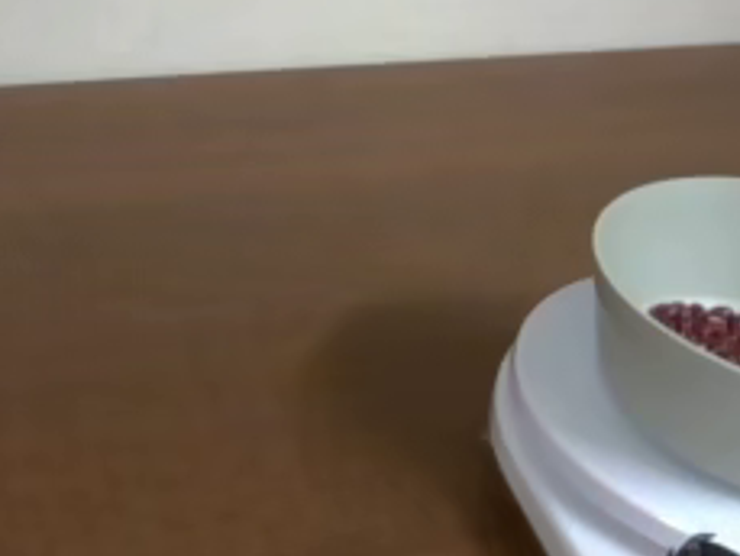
Q: Can you tell me which is farther away, the spot at <596, 434> or the spot at <95, 328>?
A: spot at <95, 328>
Q: how far the spot at <69, 434> from the spot at <415, 460>
Report lengths in m. No need to be exact. Number only.
A: 0.12
Q: How far do you reckon the spot at <14, 17> is from the spot at <95, 328> in m? No need to be exact. Number only.
A: 0.26
Q: What's the distance from my viewpoint to the spot at <14, 17> in m? No need to be exact. Number only.
A: 0.57
Q: Where along the depth axis is the spot at <405, 299>, counting from the camera in m? No need to be exact. Number only.
A: 0.45
Q: I'd like the distance from the camera to the spot at <415, 460>. Report lengths in m. No need to be exact. Number only.
A: 0.37
Q: Please identify which of the spot at <69, 434> and the spot at <182, 69> is nearest the camera.
A: spot at <69, 434>
Q: Say how far the spot at <405, 299> is from the spot at <182, 69>. Report lengths in m. No need to be exact. Number only.
A: 0.26
